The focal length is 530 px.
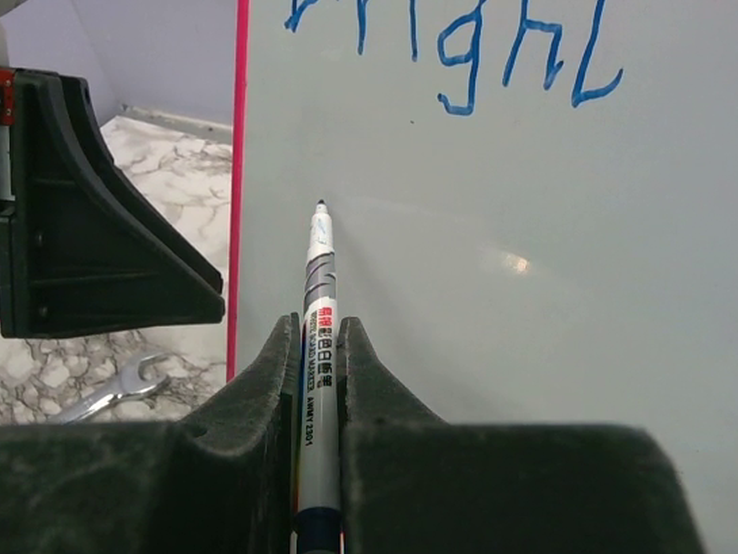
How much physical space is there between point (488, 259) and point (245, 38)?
0.418 ft

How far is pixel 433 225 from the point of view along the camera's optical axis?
0.605 feet

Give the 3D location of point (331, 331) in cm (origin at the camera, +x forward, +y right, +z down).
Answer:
(13.8, -1.0, 1.4)

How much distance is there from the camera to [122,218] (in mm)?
203

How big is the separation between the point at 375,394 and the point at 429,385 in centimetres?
11.9

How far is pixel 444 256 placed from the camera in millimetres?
186

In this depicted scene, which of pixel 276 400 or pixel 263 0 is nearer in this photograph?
pixel 276 400

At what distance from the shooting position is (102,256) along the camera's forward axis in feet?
0.672

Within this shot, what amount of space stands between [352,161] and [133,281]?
103 millimetres

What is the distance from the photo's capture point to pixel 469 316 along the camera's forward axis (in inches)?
7.42

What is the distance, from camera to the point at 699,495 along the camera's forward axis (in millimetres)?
163

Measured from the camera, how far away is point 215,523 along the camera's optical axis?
0.052 metres

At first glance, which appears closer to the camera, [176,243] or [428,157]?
[428,157]

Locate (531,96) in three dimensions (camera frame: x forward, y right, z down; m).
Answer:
(0.153, 0.047, -0.052)

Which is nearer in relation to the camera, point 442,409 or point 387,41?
point 387,41

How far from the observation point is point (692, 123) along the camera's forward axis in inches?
5.25

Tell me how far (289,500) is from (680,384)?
121 millimetres

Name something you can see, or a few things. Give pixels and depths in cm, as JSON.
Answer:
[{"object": "white marker", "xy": [324, 304], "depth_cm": 15.1}]
